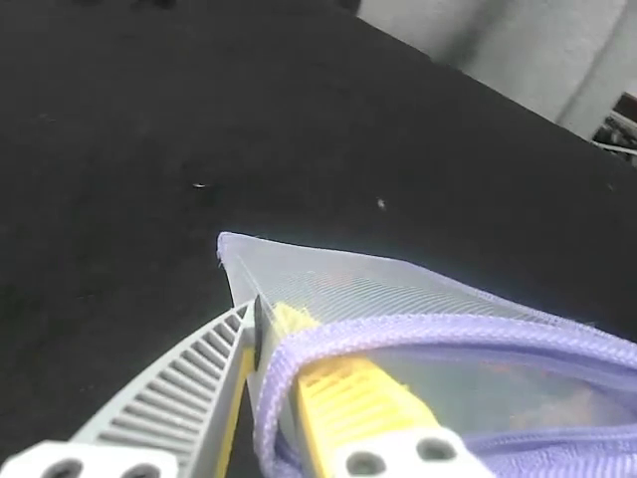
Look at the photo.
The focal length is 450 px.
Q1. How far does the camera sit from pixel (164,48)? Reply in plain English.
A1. The picture puts pixel (164,48) at a depth of 39.7 centimetres.

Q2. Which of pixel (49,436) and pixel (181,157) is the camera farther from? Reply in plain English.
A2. In this photo, of pixel (49,436) and pixel (181,157), the more distant one is pixel (181,157).

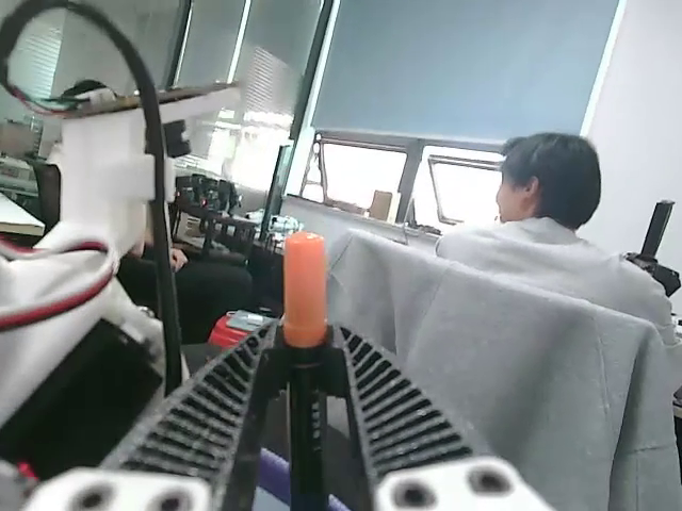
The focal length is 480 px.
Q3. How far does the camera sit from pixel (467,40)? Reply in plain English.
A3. The picture puts pixel (467,40) at a depth of 239.1 centimetres.

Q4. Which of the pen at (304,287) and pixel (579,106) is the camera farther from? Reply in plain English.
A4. In this photo, of the pen at (304,287) and pixel (579,106), the more distant one is pixel (579,106).

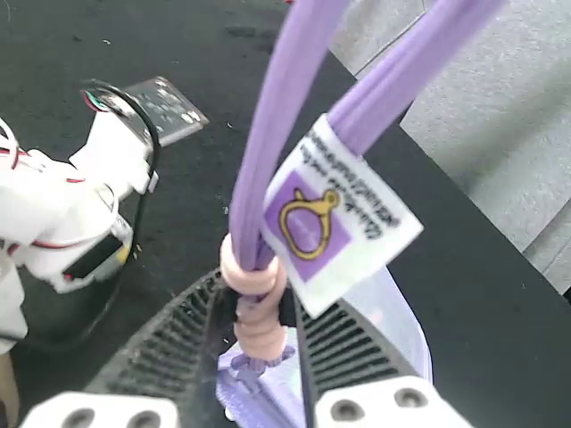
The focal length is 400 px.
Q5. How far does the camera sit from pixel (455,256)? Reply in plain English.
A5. The picture puts pixel (455,256) at a depth of 43.6 centimetres.

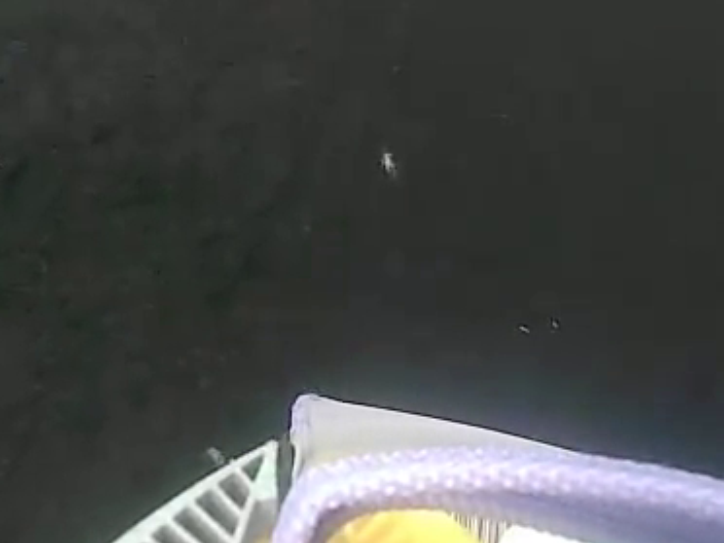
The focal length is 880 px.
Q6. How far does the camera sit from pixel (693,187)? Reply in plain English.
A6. The picture puts pixel (693,187) at a depth of 30.6 centimetres.

